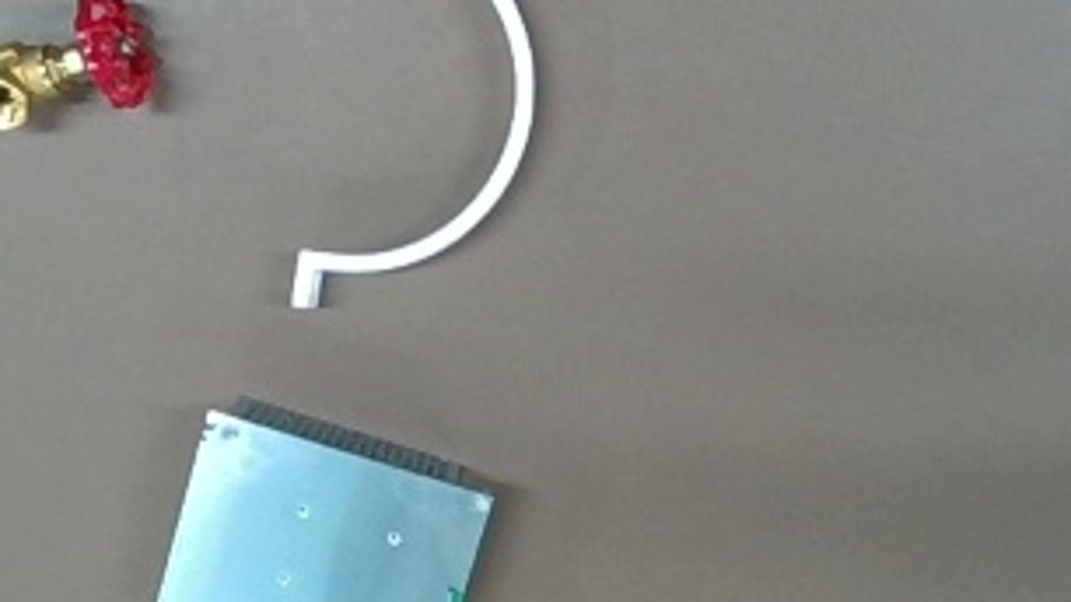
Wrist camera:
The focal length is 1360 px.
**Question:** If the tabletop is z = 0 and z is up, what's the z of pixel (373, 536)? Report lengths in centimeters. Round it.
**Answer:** 4 centimeters

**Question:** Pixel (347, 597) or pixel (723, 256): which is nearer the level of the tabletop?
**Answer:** pixel (723, 256)

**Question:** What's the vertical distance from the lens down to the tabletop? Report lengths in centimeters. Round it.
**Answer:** 61 centimeters

